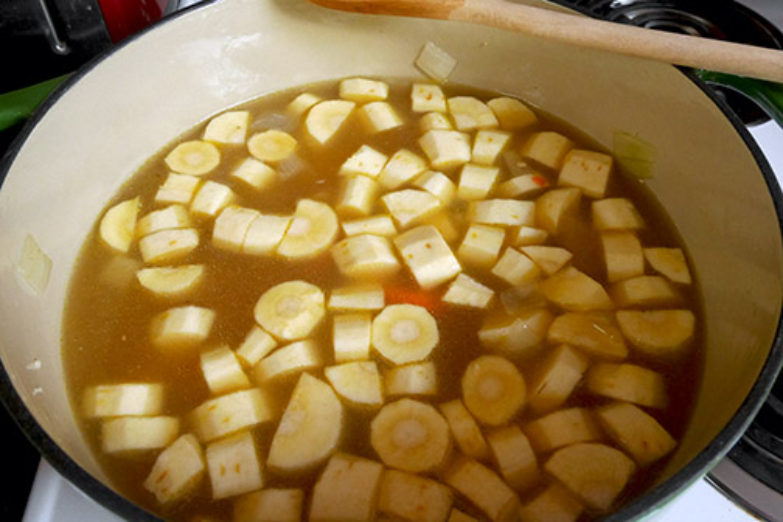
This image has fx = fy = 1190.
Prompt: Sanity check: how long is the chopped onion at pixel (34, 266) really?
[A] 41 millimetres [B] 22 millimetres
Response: [B] 22 millimetres

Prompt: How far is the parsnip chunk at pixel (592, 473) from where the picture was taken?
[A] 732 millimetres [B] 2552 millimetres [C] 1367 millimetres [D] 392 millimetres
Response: [D] 392 millimetres

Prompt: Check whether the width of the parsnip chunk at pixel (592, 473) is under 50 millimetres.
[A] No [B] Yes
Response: [B] Yes

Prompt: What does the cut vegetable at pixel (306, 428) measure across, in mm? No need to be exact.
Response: 21 millimetres

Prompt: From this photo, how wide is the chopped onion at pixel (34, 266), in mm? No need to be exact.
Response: 12 millimetres

